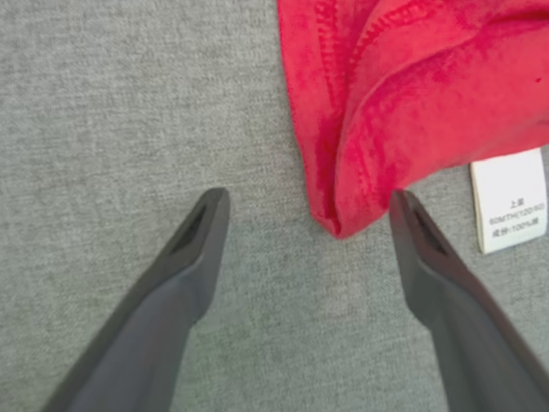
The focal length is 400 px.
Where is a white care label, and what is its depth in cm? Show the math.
Location: (510, 187)
Opposite edges: (506, 156), (516, 244)
Span in the image = sqrt((516 - 506)**2 + (244 - 156)**2) = 89 px
Actual span ~ 3.1 cm
Depth = focal length * actual span / span in the image = 400 * 3.1 / 89 = 13.9 cm
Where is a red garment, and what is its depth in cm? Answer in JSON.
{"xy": [510, 24], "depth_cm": 12.9}
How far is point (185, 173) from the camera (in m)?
0.113
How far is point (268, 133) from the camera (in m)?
0.119
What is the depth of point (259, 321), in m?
0.119
